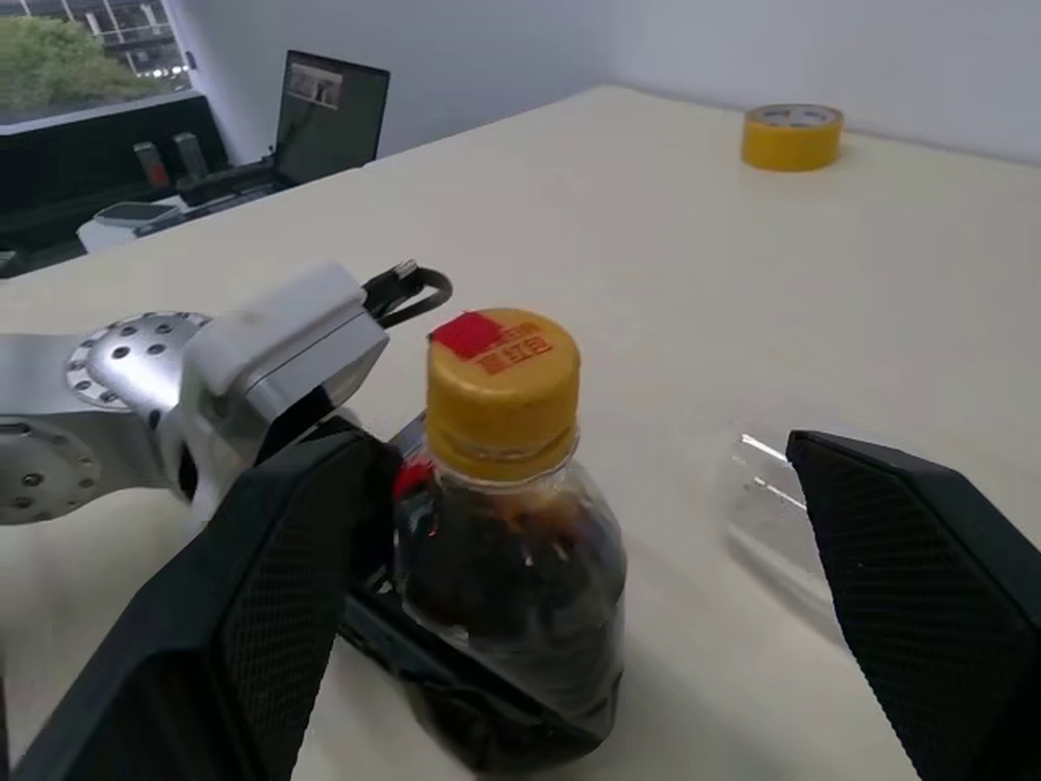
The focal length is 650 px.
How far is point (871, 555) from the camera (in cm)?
8.1
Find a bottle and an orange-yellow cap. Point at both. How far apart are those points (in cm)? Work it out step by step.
Bottle: pixel (511, 554), depth ≈ 13.1 cm
Orange-yellow cap: pixel (505, 365), depth ≈ 11.5 cm
Difference in the image plane ≈ 3.8 cm
Depth difference = 13.1 − 11.5 = 1.6 cm
Total distance = √(difference in the image plane² + depth difference²) = √(3.8² + 1.6²) = 4.1 cm
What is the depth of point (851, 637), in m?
0.09
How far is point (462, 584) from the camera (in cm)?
13.4
